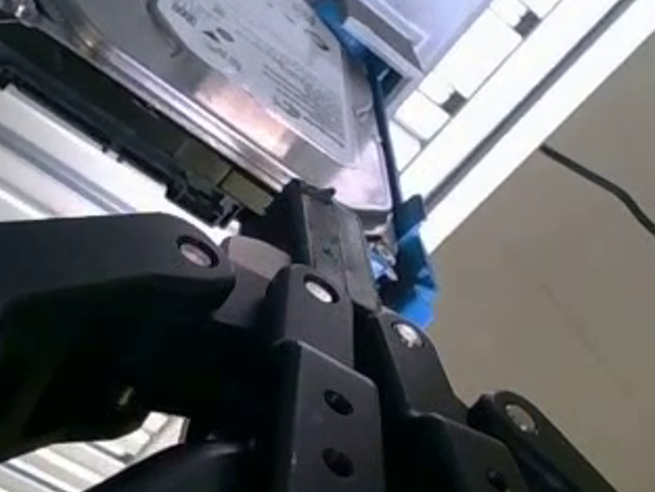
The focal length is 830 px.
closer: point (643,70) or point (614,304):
Point (643,70)
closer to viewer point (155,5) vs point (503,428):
Point (503,428)
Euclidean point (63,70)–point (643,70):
1.15 m
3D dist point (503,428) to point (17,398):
0.06 m
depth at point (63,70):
0.16 m
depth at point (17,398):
0.09 m
